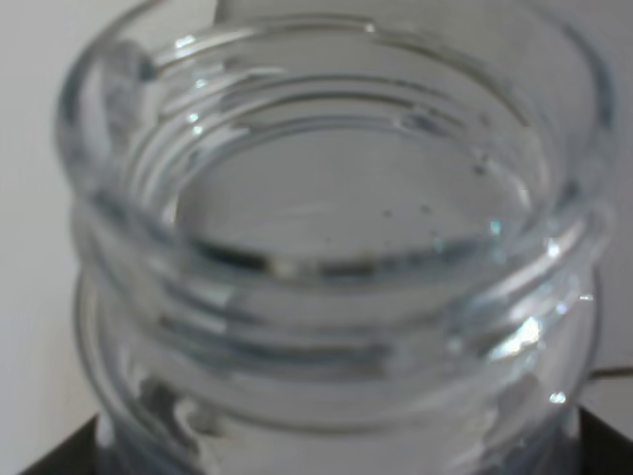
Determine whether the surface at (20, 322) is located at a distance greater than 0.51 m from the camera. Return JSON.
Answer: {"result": false}
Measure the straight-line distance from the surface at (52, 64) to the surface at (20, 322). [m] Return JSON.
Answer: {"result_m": 0.129}
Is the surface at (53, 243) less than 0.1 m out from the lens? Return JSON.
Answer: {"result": false}
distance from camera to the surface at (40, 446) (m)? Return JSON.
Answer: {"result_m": 0.271}
